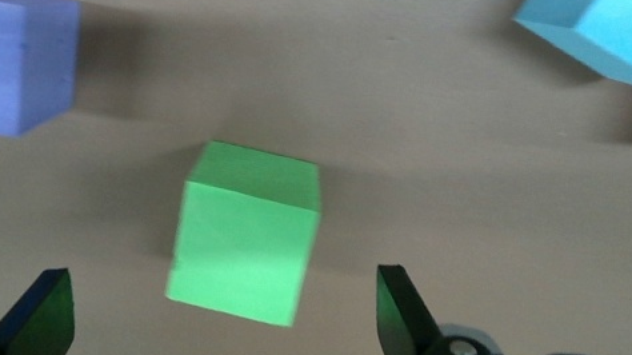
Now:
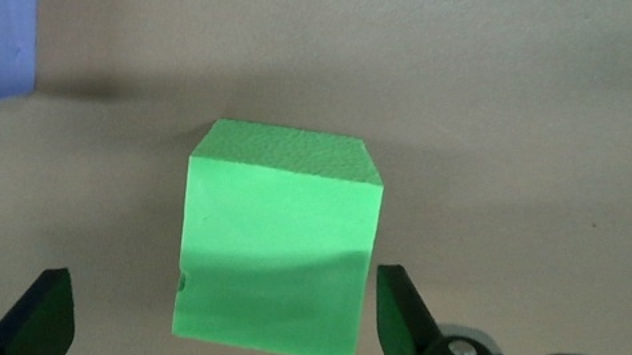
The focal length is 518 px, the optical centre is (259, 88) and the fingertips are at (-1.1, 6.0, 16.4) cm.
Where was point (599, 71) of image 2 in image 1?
[497, 128]
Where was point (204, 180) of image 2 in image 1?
[196, 198]
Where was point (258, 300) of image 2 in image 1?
[227, 280]
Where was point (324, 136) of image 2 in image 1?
[287, 161]
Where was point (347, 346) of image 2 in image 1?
[288, 315]
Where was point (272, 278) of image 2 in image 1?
[239, 265]
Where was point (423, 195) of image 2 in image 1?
[357, 207]
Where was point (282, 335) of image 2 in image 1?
[240, 304]
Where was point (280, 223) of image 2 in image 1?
[247, 231]
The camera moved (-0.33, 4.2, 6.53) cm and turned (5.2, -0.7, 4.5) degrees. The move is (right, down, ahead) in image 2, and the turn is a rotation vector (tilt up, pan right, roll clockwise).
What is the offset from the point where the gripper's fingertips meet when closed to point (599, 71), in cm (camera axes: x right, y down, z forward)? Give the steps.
Same point in image 1: (497, 128)
Lens distortion: small
Without the rotation = (497, 128) rotated by (-5.2, 0.7, -4.5) degrees = (511, 157)
Disparity in x = 511 − 599 = -88 px
Pixels from centre = 511 − 259 = 252 px
Depth = (focal length × move right − pixels from centre × move ahead) ÷ disparity = (518 × (-0.33) − 252 × 6.53) ÷ (-88) = (-170.94 − 1645.56) ÷ (-88) = -1816.5 ÷ (-88) = 20.6 cm
Right of the camera ≈ 13.7 cm
Down from the camera ≈ -0.7 cm
From the fingertips = (right, down, depth) − fingertips = (13.7, -0.7, 20.6) − (-1.1, 6.0, 16.4) = (14.8, -6.7, 4.2) cm
Between the fingers? no
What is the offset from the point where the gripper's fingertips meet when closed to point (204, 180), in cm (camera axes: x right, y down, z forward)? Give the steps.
Same point in image 1: (196, 198)
Lens distortion: small
Without the rotation = (196, 198) rotated by (-5.2, 0.7, -4.5) degrees = (212, 253)
Disparity in y = 253 − 180 = 73 px
Pixels from centre = 253 − 88 = 165 px
Depth = (focal length × move down − pixels from centre × move ahead) ÷ disparity = (518 × 4.2 − 165 × 6.53) ÷ 73 = (2175.6 − 1077.45) ÷ 73 = 1098.15 ÷ 73 = 15.0 cm
Right of the camera = (x − centre x) × depth ÷ focal length = (204 − 259) × 15.0 ÷ 518 = -1.6 cm
Down from the camera = (y − centre y) × depth ÷ focal length = (180 − 88) × 15.0 ÷ 518 = 2.7 cm
From the fingertips = (right, down, depth) − fingertips = (-1.6, 2.7, 15.0) − (-1.1, 6.0, 16.4) = (-0.5, -3.3, -1.4) cm
Between the fingers? no
